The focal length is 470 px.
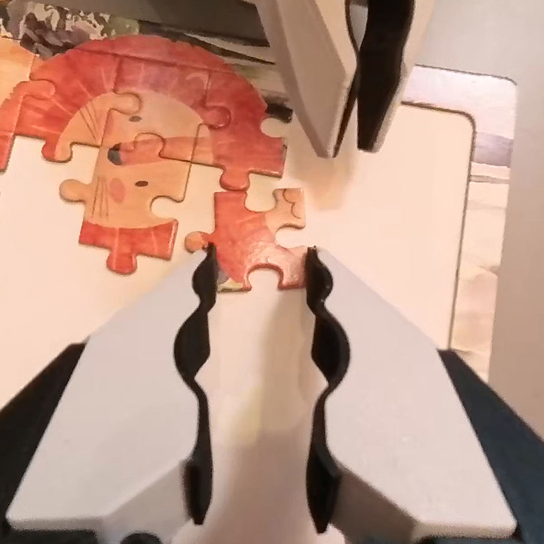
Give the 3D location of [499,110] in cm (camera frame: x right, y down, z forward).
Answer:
(7.8, -5.5, 16.7)

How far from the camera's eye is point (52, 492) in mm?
64

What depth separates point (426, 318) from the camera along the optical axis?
0.504ft

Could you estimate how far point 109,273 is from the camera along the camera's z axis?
0.508ft

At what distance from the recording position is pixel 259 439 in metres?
0.145

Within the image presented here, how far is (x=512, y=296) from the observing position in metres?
0.155

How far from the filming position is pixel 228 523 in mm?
140

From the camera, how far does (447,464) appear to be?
69 millimetres

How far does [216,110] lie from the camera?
0.546 ft

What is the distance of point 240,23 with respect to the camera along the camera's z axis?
6.82 inches
